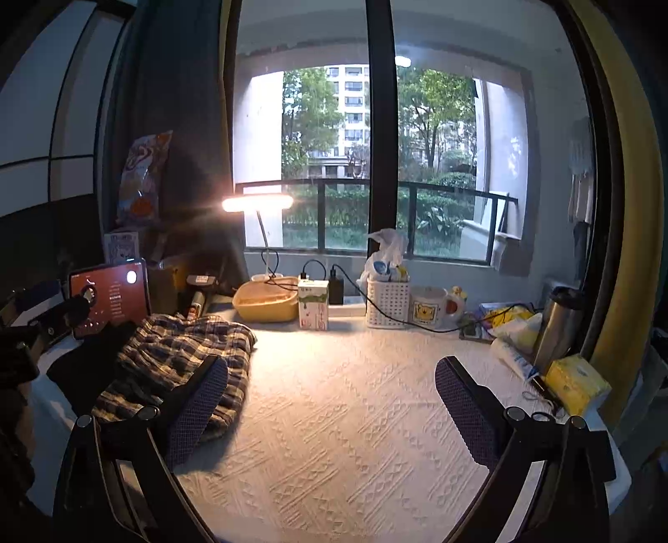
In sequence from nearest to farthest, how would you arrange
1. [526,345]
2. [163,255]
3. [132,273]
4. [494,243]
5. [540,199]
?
1. [526,345]
2. [132,273]
3. [163,255]
4. [540,199]
5. [494,243]

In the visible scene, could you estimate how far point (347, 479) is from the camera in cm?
24.5

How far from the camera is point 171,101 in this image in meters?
0.524

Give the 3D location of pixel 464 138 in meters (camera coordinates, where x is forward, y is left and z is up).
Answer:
(2.143, -1.403, 1.565)

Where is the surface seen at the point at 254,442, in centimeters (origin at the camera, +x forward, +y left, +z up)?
(29.2, 10.8, -21.4)

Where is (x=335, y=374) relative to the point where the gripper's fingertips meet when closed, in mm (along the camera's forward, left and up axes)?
(311, -4, -122)

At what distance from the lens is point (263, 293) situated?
0.606 m

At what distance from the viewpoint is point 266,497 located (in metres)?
0.213

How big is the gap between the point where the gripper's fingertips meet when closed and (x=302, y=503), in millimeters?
228

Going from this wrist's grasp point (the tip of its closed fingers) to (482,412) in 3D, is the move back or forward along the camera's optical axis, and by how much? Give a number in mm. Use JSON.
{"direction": "back", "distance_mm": 67}

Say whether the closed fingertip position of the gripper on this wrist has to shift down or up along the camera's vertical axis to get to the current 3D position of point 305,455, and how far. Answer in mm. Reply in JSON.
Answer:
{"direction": "down", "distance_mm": 184}

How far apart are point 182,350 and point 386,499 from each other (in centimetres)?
38.6

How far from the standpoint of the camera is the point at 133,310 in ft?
1.600

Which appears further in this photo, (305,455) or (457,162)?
(457,162)

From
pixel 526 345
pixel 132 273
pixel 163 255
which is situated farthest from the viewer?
pixel 163 255

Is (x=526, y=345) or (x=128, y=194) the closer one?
(x=526, y=345)

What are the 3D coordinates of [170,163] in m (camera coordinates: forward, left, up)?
(0.603, 0.496, 0.375)

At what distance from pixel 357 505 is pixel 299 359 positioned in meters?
0.304

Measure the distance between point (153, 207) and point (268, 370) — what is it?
1.949 feet

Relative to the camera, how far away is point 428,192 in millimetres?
2011

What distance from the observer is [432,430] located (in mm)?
304

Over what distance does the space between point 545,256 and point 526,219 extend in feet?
1.218

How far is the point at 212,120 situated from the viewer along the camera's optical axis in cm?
48.6

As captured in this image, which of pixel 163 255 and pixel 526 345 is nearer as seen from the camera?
pixel 526 345

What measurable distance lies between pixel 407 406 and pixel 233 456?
0.265 m

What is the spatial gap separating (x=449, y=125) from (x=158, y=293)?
2811mm

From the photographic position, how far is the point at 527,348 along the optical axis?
0.393 meters
